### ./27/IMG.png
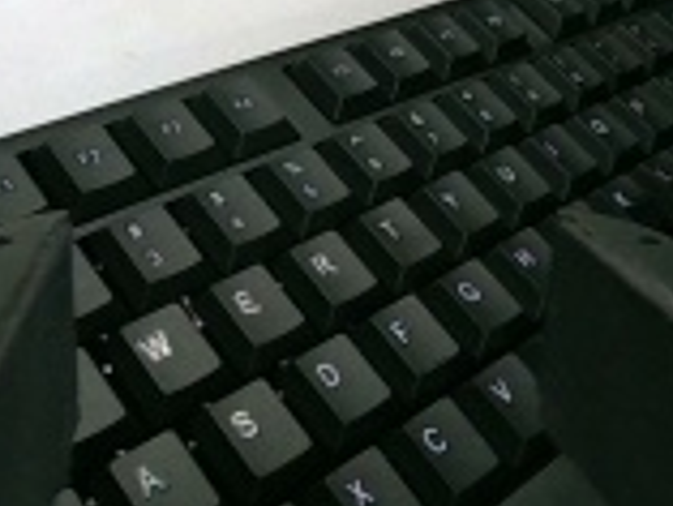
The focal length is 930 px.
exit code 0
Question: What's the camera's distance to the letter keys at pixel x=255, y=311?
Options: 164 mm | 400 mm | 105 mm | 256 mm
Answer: 164 mm

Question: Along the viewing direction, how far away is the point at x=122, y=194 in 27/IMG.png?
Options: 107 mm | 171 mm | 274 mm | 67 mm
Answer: 171 mm

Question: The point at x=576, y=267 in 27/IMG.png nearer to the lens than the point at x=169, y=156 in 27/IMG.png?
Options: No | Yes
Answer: Yes

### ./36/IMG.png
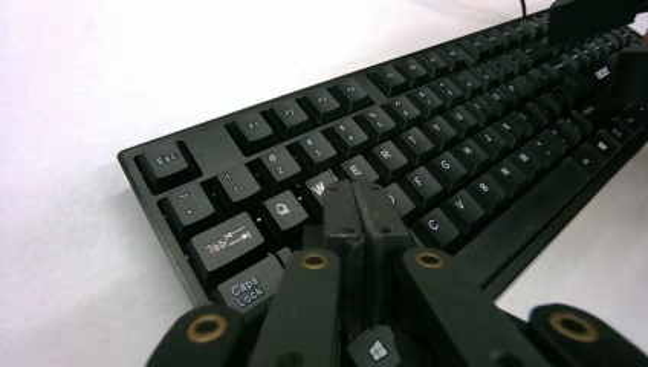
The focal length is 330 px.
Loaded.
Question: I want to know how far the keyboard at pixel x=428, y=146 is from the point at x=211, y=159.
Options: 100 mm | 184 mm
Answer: 100 mm

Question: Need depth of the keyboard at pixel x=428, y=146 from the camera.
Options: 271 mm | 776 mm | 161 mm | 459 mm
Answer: 161 mm

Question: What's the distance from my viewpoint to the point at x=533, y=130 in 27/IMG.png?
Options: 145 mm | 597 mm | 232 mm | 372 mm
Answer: 232 mm

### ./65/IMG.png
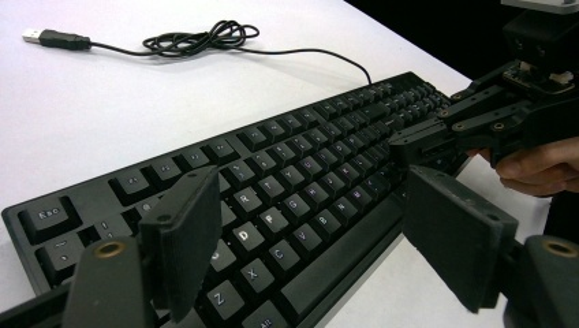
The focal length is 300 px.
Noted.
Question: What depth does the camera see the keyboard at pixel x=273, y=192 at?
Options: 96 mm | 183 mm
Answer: 183 mm

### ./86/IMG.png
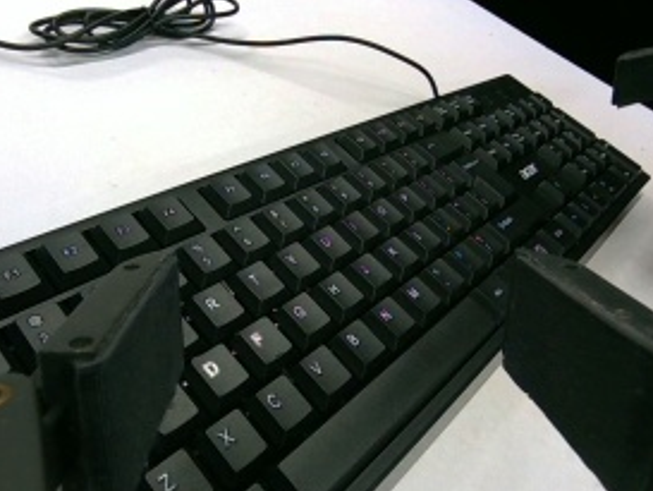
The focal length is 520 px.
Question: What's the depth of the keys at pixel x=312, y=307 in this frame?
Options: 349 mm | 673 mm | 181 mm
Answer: 181 mm

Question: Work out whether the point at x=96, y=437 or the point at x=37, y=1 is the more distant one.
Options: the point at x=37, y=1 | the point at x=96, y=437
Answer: the point at x=37, y=1

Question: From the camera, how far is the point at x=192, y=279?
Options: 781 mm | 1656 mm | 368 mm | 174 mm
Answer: 174 mm

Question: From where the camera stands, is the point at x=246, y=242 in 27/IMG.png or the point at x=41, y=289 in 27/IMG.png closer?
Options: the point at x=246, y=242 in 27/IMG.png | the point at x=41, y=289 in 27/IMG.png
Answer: the point at x=41, y=289 in 27/IMG.png

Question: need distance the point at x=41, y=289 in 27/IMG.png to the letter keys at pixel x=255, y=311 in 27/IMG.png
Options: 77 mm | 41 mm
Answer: 77 mm

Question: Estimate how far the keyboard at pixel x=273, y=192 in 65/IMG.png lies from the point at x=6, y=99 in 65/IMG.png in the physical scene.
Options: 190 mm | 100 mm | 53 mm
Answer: 190 mm

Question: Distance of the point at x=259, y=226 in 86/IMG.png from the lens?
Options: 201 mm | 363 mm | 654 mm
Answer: 201 mm

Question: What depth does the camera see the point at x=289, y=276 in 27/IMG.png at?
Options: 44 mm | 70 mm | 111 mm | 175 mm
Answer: 175 mm

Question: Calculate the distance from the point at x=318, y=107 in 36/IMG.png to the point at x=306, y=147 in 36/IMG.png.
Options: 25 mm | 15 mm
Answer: 25 mm

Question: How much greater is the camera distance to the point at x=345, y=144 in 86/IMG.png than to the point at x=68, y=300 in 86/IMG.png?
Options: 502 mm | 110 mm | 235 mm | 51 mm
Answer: 110 mm

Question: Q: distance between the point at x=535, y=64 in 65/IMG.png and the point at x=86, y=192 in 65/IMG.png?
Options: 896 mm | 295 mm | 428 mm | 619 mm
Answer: 295 mm

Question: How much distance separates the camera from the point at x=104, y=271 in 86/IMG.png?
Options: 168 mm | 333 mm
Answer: 168 mm

